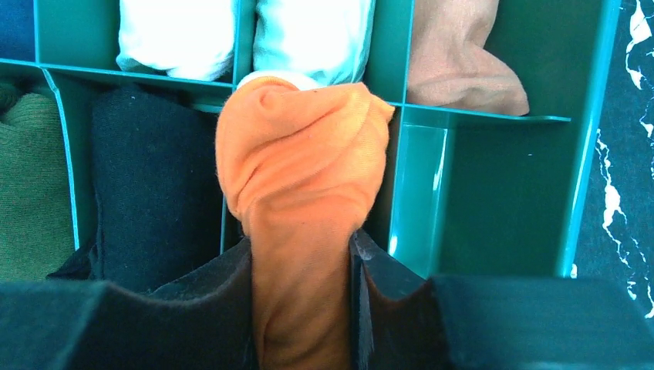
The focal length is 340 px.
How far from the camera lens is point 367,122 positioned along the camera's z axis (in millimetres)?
114

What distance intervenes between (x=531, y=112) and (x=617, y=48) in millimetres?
135

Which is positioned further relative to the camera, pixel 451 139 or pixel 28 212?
pixel 451 139

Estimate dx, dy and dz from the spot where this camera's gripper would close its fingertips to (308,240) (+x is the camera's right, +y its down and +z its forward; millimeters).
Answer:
(2, -1, -43)

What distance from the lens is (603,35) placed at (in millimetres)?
108

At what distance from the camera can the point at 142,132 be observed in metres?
0.119

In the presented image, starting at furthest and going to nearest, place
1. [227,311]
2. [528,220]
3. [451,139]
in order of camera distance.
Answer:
[451,139] → [528,220] → [227,311]

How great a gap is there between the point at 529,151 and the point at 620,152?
138 millimetres

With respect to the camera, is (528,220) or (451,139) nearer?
(528,220)

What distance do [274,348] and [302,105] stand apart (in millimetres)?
78

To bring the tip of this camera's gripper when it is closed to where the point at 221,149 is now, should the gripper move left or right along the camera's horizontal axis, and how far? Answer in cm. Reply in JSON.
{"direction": "left", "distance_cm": 2.7}

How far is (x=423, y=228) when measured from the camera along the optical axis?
0.194 m

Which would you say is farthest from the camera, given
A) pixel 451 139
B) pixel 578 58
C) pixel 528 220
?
pixel 451 139

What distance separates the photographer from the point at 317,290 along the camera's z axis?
10.7cm

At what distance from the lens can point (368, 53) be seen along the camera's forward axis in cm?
14.9

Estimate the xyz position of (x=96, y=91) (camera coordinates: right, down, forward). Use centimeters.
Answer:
(-8.7, -3.7, 12.4)

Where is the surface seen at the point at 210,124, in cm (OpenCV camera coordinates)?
(-4.6, -2.5, 13.3)

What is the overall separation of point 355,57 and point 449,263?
0.121m

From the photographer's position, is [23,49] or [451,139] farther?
[451,139]

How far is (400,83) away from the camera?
0.123 m

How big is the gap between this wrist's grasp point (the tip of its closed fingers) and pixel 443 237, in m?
0.087

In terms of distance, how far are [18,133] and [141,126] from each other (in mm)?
38

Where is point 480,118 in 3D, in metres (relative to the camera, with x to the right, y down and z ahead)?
(0.060, -0.028, 0.132)

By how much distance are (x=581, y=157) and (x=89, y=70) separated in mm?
166

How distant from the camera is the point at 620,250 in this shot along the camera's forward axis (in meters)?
0.225

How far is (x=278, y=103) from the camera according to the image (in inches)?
4.06

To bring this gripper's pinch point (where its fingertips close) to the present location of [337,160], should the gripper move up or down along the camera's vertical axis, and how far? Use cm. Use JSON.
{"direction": "up", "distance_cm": 2.7}
